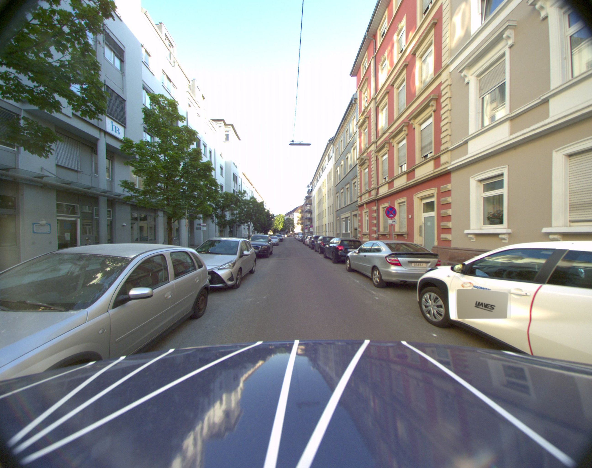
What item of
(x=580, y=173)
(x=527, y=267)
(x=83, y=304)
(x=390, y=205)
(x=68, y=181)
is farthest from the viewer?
(x=390, y=205)

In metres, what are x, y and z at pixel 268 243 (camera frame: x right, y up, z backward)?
(-2.17, -0.55, -15.55)

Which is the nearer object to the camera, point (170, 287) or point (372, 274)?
point (170, 287)

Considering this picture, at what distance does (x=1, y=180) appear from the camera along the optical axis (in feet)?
20.9

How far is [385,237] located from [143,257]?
570 inches

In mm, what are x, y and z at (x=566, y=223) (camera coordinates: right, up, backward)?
(6719, 332, -5196)

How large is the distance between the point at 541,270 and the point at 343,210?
2420 cm

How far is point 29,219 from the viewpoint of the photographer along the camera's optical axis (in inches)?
311

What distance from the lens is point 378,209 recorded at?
15895mm

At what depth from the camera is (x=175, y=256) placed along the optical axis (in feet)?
12.1

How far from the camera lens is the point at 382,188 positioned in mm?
15061

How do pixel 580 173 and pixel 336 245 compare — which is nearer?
pixel 580 173

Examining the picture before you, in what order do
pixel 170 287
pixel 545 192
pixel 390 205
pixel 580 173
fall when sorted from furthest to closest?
pixel 390 205 > pixel 545 192 > pixel 580 173 > pixel 170 287

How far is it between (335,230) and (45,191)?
27156 millimetres

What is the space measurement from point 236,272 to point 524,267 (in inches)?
231

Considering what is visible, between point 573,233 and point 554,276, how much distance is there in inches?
212

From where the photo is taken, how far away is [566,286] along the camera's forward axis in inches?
76.5

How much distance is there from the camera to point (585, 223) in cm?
488

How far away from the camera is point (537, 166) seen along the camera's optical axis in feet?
18.7

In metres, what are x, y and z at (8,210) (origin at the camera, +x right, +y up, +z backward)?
(-10.70, 0.95, -7.69)

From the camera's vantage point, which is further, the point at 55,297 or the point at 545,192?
the point at 545,192

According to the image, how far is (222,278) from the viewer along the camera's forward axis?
5.66m

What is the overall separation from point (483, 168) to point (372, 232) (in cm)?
961
